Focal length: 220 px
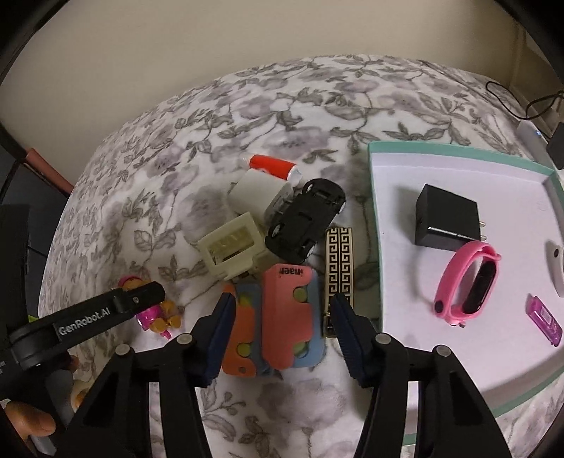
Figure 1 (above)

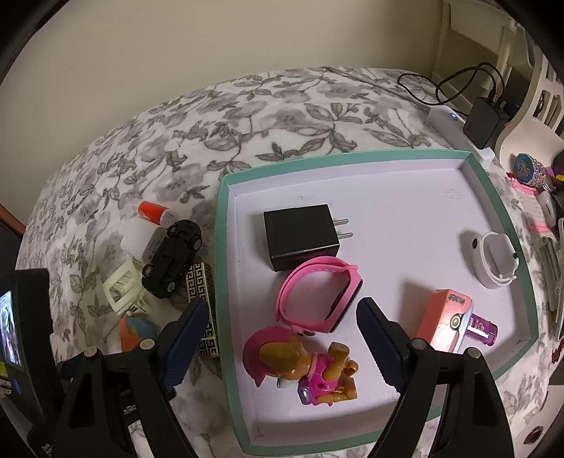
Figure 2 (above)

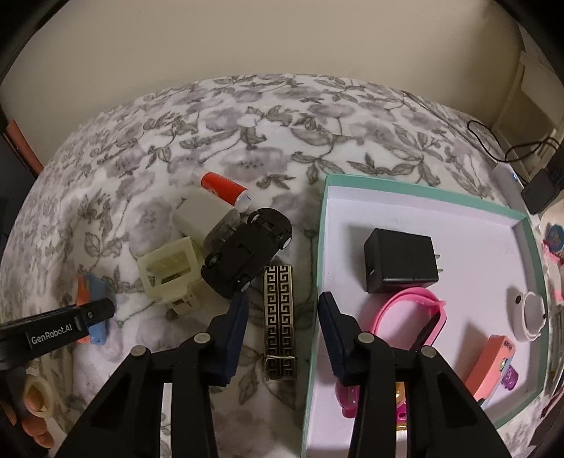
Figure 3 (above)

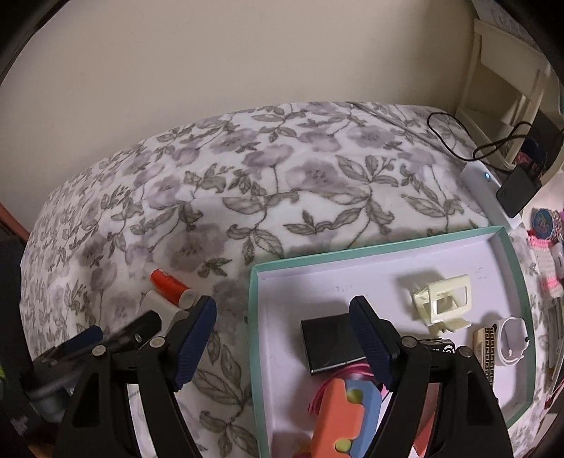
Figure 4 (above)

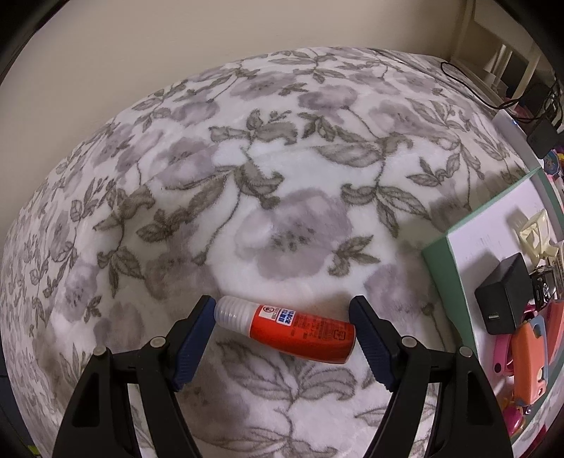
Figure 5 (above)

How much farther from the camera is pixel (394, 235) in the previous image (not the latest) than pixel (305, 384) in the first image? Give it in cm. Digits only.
6.7
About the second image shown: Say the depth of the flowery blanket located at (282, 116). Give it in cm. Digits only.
26.0
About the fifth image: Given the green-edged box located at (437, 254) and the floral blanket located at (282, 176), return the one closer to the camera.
green-edged box
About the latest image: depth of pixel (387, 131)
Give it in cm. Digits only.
15.8
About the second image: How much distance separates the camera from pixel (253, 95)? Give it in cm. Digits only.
30.1
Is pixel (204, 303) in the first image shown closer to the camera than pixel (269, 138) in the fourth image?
yep
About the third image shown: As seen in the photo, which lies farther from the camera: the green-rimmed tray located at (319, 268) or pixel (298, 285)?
pixel (298, 285)
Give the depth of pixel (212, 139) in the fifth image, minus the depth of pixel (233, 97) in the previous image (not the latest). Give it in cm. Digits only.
-16.9
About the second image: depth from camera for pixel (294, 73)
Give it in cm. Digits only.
32.7
